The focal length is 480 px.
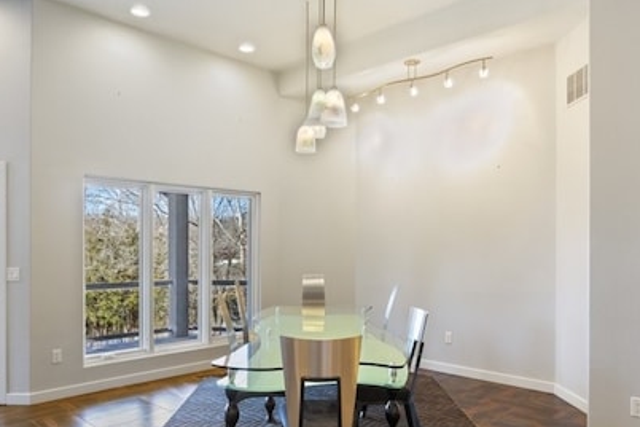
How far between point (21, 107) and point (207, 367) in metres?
3.03

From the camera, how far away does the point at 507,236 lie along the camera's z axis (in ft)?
15.2

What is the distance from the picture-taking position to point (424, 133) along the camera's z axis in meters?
5.36

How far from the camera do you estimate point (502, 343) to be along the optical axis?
4553 millimetres

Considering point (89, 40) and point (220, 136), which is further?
point (220, 136)

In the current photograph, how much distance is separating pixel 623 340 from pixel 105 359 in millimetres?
4324

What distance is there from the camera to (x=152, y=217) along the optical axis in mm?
4987

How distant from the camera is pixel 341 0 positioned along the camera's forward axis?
4394 millimetres

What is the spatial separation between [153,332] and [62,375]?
92 cm

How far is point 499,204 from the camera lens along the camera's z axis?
4692mm

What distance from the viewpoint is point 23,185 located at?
4.20 meters

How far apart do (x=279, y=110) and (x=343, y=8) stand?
71.3 inches

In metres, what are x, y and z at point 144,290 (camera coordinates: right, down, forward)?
(-1.80, 0.81, 4.92)

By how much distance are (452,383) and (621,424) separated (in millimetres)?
1987

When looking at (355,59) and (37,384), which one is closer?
(37,384)

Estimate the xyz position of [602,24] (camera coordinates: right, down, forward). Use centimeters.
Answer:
(170, -112, 294)

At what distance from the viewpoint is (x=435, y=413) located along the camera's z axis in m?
3.59

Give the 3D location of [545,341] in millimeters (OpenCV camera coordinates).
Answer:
(2091, 1193, 4265)

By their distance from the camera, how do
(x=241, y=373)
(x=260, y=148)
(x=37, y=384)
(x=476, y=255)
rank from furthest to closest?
(x=260, y=148)
(x=476, y=255)
(x=37, y=384)
(x=241, y=373)

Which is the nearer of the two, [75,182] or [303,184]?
[75,182]

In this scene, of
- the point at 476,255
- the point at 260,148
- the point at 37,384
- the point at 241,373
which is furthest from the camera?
the point at 260,148

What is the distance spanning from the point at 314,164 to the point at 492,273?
2.54 metres

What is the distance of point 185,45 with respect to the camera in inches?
210
